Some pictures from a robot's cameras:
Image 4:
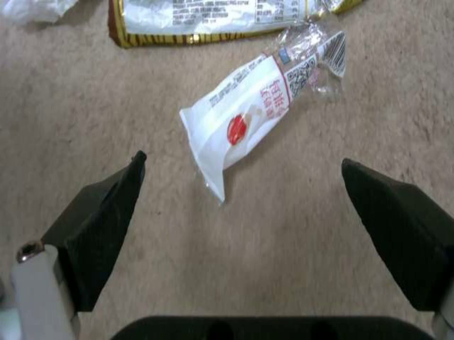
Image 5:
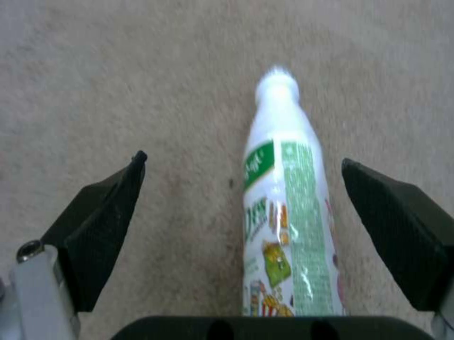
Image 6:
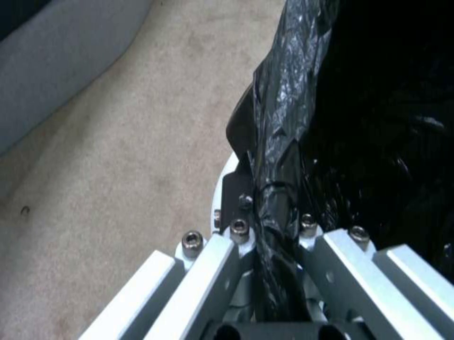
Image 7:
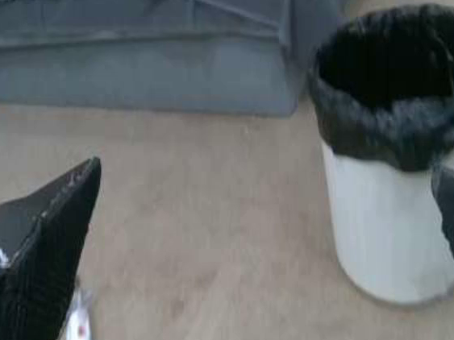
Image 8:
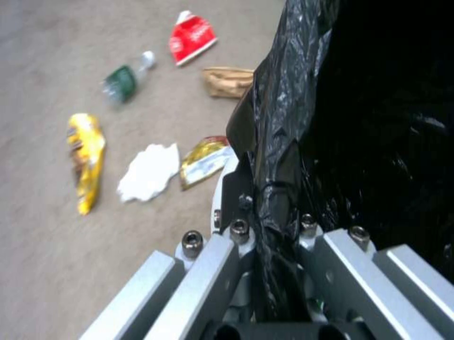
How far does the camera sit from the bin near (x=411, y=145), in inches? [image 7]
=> About 16 inches from the camera.
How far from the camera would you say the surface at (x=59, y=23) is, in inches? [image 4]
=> 7 inches, roughly.
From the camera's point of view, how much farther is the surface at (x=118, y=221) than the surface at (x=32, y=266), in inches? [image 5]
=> Just about 1 inch.
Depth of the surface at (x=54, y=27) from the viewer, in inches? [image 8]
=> Depth: 31 inches.
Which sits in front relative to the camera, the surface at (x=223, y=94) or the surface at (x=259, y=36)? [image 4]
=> The surface at (x=223, y=94) is in front.
